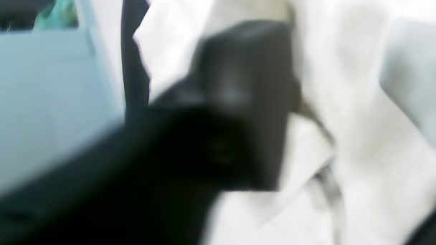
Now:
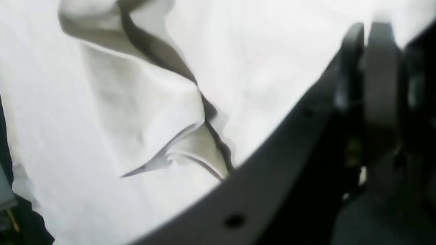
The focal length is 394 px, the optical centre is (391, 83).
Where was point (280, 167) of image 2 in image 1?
on the gripper
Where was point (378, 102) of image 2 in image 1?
moved
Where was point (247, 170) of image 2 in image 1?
on the gripper
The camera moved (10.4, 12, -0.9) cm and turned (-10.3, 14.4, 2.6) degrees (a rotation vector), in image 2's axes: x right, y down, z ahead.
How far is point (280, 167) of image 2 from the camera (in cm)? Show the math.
Match in image 1: it moves with the camera, so can't triangulate
Depth: about 6.8 cm
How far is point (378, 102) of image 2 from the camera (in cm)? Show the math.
Match in image 1: it moved, so can't triangulate
Depth: about 8.9 cm
